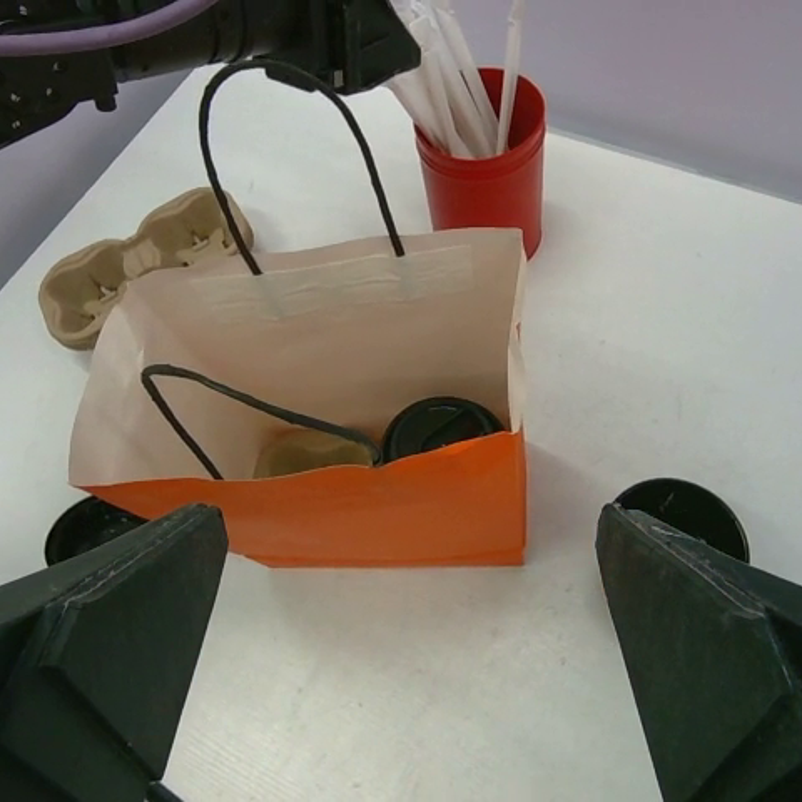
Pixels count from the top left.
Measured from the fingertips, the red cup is 430 mm away.
